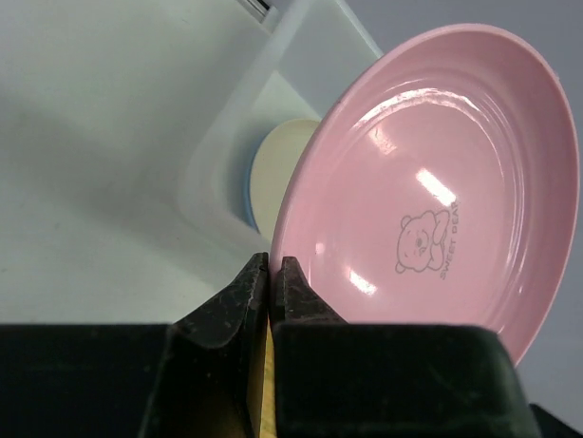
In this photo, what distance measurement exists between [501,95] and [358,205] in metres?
0.093

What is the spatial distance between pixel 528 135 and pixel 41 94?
15.11 inches

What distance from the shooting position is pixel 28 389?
31 millimetres

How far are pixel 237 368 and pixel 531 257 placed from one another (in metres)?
0.232

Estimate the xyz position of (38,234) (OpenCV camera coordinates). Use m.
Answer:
(-0.219, 0.013, 0.318)

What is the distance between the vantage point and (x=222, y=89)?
0.454 m

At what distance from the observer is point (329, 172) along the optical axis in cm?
16.1

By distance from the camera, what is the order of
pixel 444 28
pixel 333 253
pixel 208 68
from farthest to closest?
pixel 208 68
pixel 333 253
pixel 444 28

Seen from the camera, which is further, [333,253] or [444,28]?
[333,253]

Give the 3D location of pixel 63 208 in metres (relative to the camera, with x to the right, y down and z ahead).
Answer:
(-0.206, -0.009, 0.332)

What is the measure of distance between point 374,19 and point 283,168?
230 millimetres

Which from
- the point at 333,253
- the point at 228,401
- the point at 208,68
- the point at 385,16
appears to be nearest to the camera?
the point at 228,401

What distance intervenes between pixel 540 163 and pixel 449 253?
0.252ft

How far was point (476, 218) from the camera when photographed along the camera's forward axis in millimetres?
211

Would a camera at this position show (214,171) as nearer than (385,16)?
Yes

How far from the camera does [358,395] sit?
3.0 centimetres

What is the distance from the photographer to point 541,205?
0.226 meters

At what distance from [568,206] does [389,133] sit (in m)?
0.135

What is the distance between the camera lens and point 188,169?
41.4 cm

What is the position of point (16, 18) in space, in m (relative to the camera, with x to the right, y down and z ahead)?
(-0.243, -0.177, 0.327)

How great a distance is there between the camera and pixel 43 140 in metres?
0.328

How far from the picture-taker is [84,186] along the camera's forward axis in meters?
0.345

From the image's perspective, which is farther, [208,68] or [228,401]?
[208,68]
